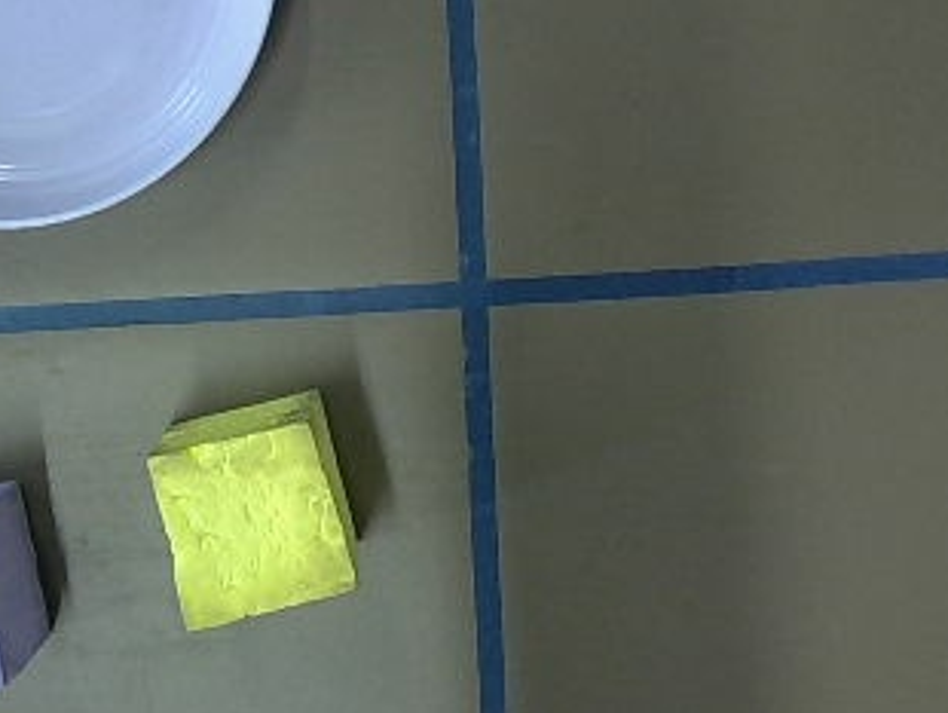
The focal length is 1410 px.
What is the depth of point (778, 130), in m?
0.52
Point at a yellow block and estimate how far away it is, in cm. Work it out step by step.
Location: (246, 478)
Edges: (165, 533), (340, 489)
Size in pixels = √((340 − 165)² + (533 − 489)²) = 180 px
Actual size ≈ 6.1 cm
Depth = focal length × actual size ÷ size in pixels = 1410 × 6.1 ÷ 180 = 47.8 cm
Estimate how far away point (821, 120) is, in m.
0.52
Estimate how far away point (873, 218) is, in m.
0.53
